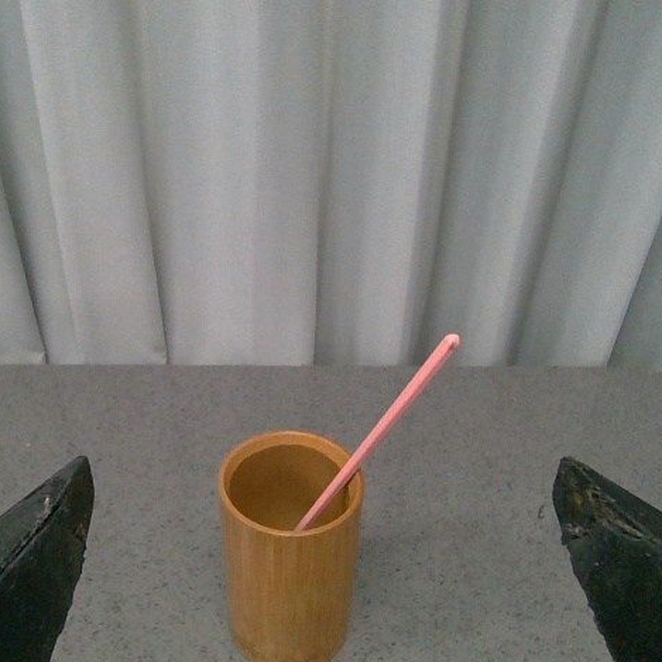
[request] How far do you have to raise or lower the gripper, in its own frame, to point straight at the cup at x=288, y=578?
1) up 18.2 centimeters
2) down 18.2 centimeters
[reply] 2)
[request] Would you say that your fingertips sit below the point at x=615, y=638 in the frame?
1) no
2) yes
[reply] 1)
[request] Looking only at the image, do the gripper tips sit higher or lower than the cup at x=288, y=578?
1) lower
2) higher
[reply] 2)
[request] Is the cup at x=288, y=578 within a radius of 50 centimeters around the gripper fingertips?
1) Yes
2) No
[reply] 1)
